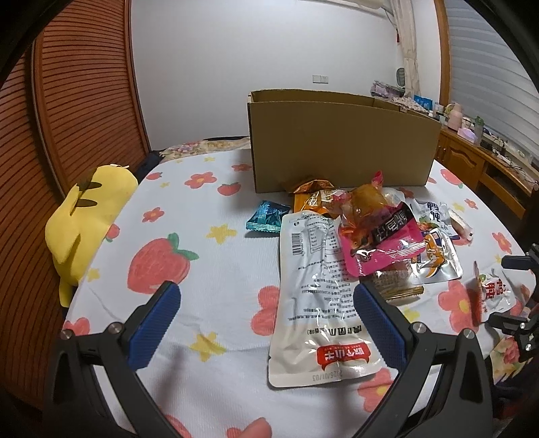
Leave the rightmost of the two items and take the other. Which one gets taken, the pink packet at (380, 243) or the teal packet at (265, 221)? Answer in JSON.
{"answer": "the teal packet"}

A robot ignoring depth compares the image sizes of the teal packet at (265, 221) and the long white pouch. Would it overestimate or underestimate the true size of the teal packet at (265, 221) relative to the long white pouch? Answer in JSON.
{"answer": "underestimate"}

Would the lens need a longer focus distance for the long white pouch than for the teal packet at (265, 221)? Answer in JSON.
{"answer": "no"}

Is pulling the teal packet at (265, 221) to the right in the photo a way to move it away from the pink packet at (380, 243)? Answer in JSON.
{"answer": "no"}

